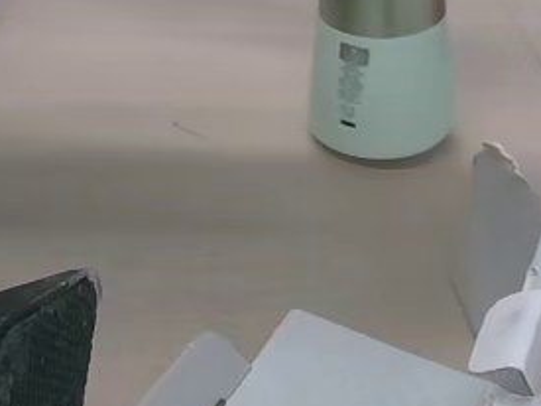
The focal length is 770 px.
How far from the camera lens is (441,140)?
44.5cm

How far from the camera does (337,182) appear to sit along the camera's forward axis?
0.404 m

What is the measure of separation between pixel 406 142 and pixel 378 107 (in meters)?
0.026

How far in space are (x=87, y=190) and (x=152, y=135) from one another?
60 mm

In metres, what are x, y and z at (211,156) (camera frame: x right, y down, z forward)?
(-0.032, -0.024, 0.416)

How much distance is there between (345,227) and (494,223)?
87 mm

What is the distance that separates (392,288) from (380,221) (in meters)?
0.050

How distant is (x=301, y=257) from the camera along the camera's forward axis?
1.151 feet

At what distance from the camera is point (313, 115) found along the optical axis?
43.7cm

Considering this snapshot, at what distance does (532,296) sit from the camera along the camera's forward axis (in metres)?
0.194

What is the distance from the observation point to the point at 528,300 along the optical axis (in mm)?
193

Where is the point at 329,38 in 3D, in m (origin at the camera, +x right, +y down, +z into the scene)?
(0.031, -0.086, 0.408)

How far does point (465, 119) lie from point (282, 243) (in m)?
0.171

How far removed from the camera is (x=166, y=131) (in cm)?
43.5

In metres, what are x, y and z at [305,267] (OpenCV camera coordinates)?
(0.016, 0.029, 0.346)

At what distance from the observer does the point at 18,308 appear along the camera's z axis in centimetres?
8.1

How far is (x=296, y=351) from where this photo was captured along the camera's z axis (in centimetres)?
30.2

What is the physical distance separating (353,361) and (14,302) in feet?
0.754
